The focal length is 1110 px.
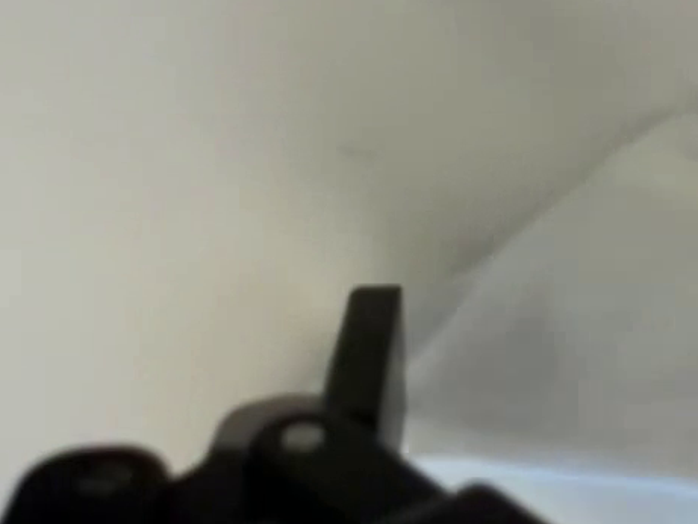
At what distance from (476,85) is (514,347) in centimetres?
4.4

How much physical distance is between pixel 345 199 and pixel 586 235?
40mm

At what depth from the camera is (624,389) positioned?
18.1 centimetres

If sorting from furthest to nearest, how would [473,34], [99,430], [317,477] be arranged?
1. [99,430]
2. [473,34]
3. [317,477]

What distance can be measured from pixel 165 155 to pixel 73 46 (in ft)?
0.076

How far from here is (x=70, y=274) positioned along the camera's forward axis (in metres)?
0.195

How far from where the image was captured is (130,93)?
0.616ft

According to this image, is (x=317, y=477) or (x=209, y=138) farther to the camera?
(x=209, y=138)

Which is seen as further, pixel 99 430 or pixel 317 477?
pixel 99 430

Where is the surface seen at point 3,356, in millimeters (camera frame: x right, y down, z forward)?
(-58, 16, 199)

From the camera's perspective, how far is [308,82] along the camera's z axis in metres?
0.184

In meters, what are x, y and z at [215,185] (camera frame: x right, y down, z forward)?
(-0.022, -0.013, 0.189)

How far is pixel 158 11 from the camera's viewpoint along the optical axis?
18.5cm

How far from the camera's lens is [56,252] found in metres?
0.194

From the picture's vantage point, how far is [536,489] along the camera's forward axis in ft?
0.617

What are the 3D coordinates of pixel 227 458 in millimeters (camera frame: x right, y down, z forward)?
(-13, 21, 122)

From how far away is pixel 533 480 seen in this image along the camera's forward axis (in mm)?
186

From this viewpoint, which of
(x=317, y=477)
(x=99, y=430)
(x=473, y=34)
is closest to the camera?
(x=317, y=477)

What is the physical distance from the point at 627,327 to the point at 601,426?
17 millimetres

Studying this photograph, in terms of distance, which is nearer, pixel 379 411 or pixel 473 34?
pixel 379 411

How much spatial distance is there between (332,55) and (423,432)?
0.064 meters

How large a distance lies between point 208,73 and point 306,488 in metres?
0.094

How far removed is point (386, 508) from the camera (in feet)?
0.332
